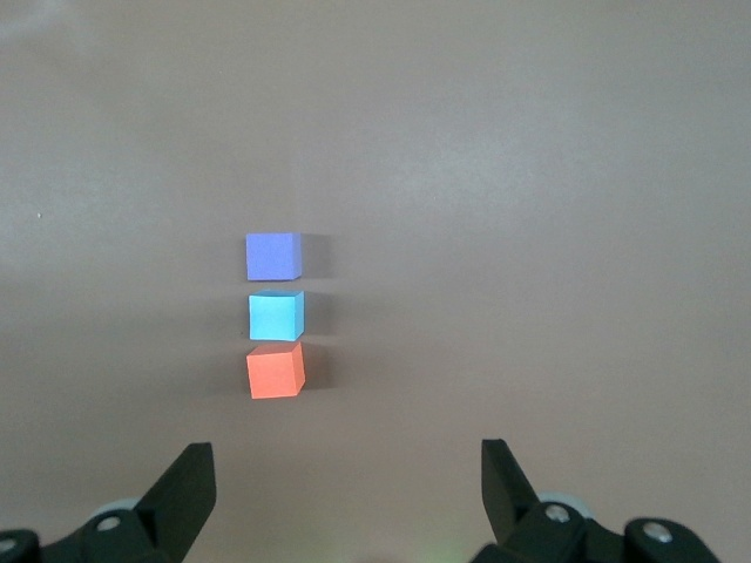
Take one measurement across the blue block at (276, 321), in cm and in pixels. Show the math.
Physical size ≈ 6.3 cm
Edge pixels: (276, 291), (276, 339)
Size in pixels = 339 - 291 = 48 px
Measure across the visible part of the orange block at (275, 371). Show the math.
Physical size ≈ 7.1 cm
Edge pixels: (273, 344), (278, 397)
Size in pixels = sqrt((278 - 273)^2 + (397 - 344)^2) = 53 px
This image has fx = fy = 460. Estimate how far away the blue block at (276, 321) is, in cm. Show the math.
Depth = focal length * physical size / size in pixels = 460 * 6.3 / 48 = 60.4 cm
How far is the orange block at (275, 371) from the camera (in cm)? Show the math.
Depth = focal length * physical size / size in pixels = 460 * 7.1 / 53 = 61.6 cm
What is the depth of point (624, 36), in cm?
58.5
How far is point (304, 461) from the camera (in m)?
0.683
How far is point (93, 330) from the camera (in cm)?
66.7
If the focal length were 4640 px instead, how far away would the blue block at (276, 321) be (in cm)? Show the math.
Depth = focal length * physical size / size in pixels = 4640 * 6.3 / 48 = 609.0 cm
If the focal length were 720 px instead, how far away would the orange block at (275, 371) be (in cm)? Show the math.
Depth = focal length * physical size / size in pixels = 720 * 7.1 / 53 = 96.5 cm
